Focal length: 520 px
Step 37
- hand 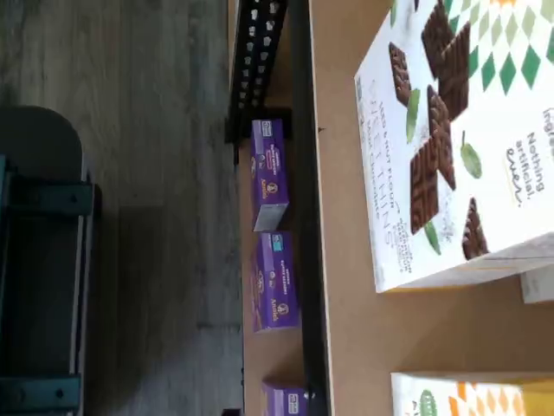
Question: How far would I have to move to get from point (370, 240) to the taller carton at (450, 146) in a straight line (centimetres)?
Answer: 11.5

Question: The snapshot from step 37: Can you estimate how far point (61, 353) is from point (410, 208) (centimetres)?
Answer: 53.5

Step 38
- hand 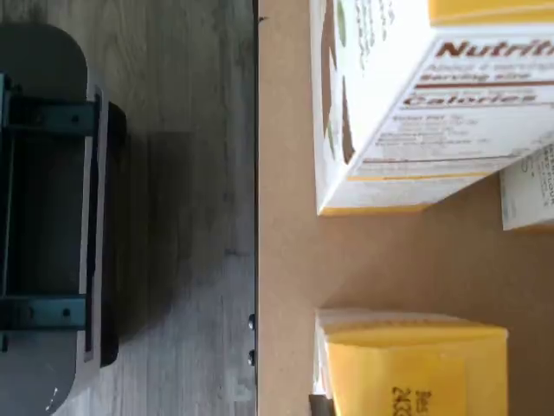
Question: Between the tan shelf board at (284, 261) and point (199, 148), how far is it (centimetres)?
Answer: 77.0

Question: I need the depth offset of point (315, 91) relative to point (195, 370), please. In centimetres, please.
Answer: -68.9

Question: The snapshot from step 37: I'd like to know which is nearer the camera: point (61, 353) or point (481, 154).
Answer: point (481, 154)

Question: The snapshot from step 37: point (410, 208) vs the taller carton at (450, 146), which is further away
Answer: point (410, 208)

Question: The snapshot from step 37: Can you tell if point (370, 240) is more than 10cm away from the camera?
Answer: yep

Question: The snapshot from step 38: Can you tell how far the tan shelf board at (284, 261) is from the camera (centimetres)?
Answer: 26.0

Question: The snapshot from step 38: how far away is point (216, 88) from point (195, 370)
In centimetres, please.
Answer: 52.8

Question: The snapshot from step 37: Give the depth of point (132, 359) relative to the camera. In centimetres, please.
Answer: 94.7

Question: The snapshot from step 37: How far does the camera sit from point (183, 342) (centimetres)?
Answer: 96.8

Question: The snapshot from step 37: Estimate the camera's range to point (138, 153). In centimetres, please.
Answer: 105.0

